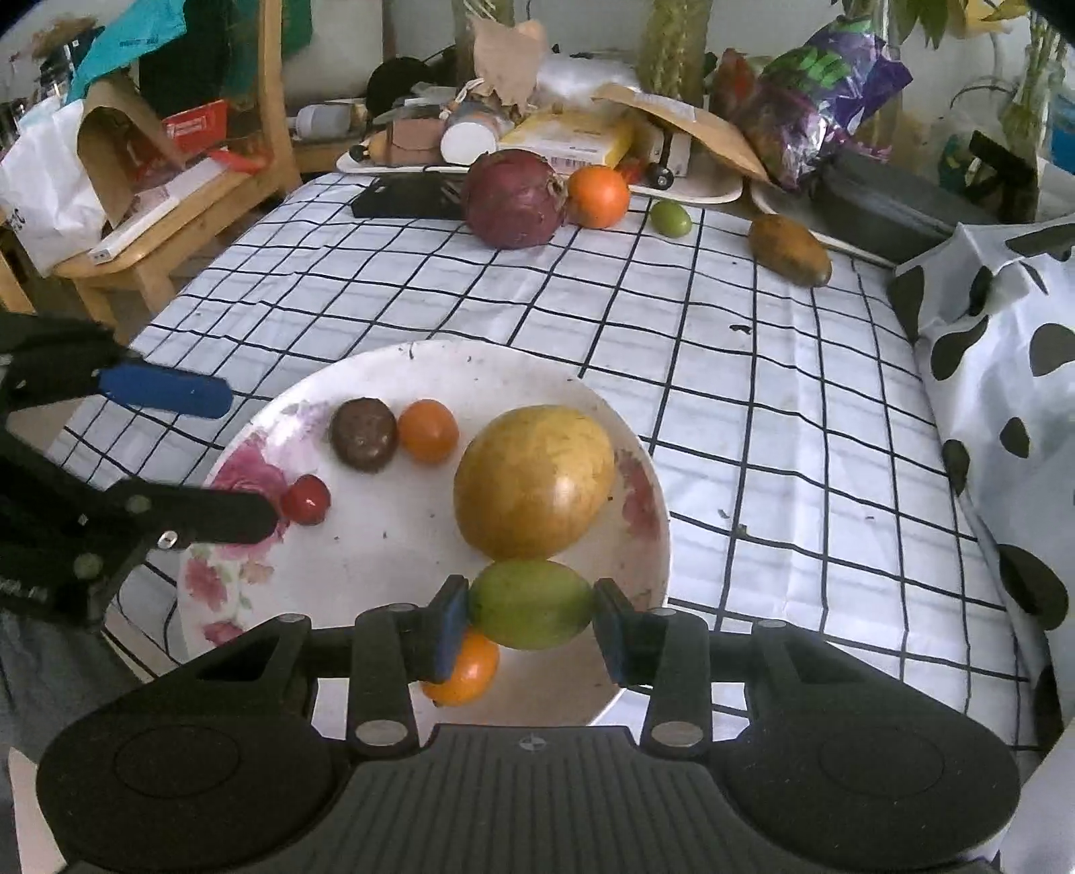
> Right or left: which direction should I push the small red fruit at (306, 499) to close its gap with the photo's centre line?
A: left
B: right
B
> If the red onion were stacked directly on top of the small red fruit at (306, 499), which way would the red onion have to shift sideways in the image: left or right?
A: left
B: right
A
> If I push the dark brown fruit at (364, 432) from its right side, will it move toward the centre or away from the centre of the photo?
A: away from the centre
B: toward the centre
A
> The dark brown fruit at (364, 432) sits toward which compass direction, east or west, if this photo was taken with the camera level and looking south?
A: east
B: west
A
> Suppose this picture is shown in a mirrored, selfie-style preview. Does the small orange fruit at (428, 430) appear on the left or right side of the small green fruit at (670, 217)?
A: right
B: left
A
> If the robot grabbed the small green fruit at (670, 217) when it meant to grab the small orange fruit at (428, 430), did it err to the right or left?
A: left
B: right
B
